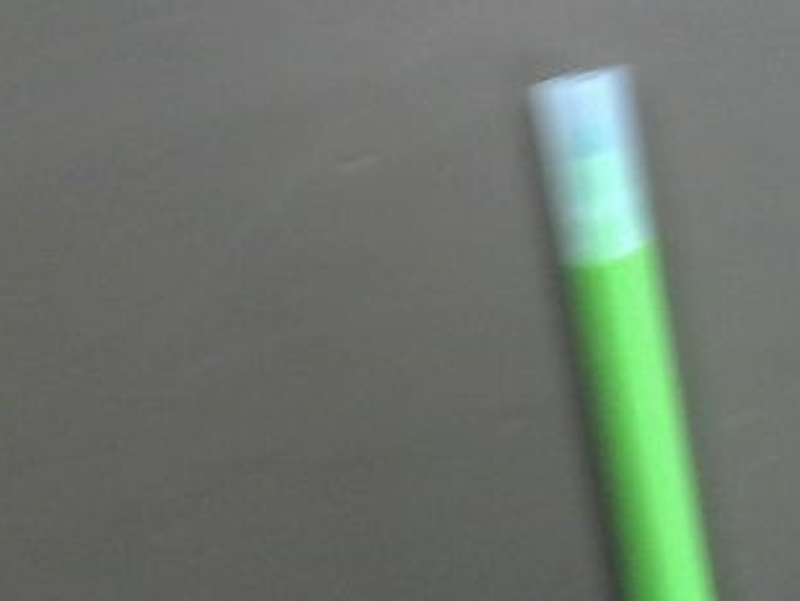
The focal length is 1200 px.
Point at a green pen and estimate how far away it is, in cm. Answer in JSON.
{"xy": [669, 537], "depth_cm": 29.0}
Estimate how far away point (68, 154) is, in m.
0.266
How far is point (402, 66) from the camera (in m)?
0.266
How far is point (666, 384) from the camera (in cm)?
28.2
